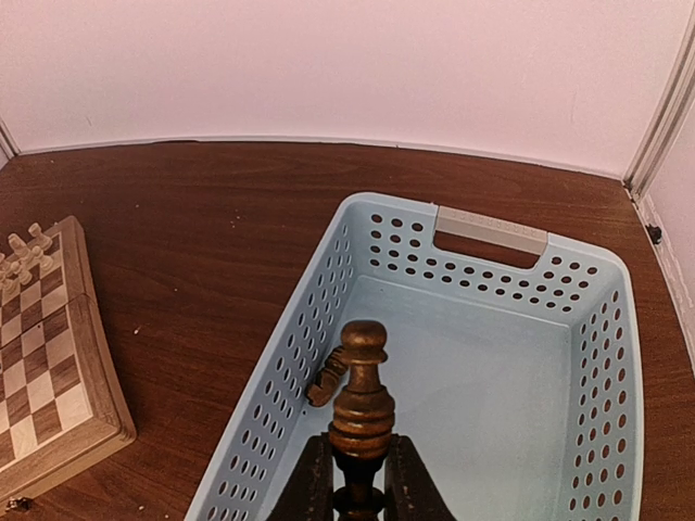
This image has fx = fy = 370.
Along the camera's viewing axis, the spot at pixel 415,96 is 16.4 inches out.
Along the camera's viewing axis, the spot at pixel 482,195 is 14.9 inches out.
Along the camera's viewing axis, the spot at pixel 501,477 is 7.9 inches out.
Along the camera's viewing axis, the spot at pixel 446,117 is 16.9 inches out.
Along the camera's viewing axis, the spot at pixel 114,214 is 15.0 inches out.
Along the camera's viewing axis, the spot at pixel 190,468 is 8.3 inches out.
